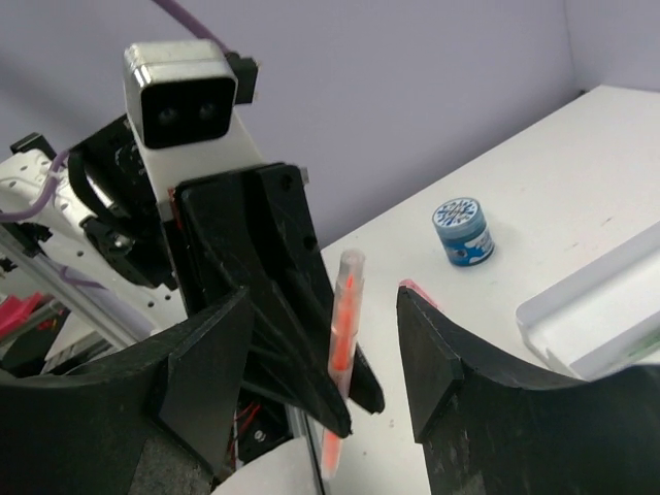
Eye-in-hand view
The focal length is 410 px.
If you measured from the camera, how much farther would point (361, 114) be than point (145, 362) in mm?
640 millimeters
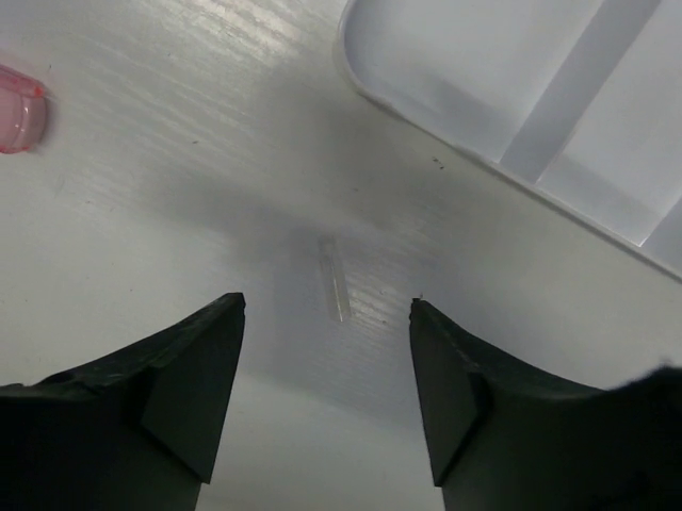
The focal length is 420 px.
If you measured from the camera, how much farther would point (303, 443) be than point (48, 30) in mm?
81 millimeters
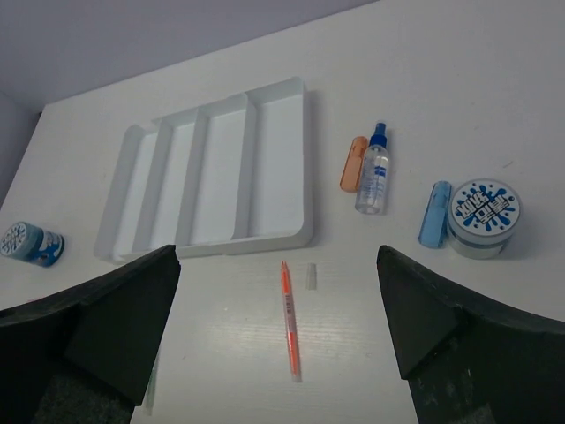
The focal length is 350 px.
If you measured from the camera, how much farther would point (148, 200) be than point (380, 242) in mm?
150 millimeters
